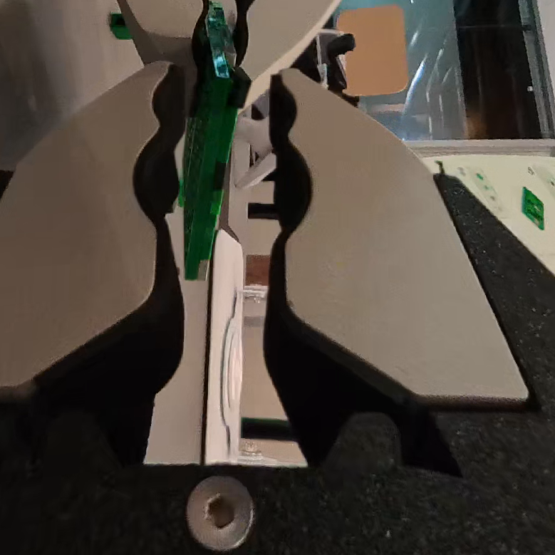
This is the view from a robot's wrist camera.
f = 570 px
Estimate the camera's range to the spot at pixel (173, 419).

36.5 cm

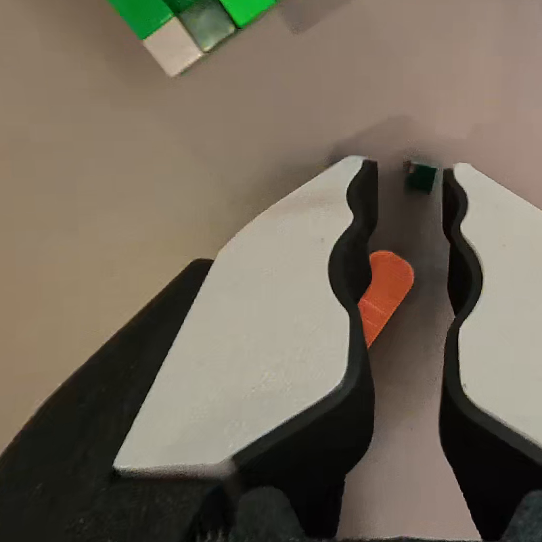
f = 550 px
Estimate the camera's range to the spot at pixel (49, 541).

6.7 cm

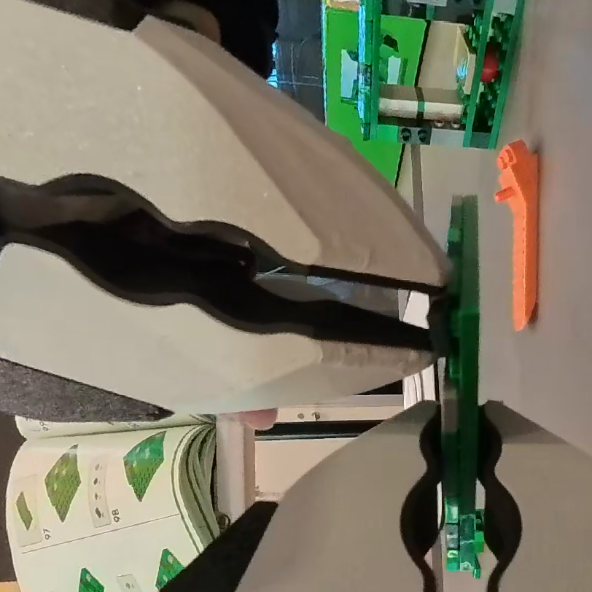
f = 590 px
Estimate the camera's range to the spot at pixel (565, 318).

19.9 cm

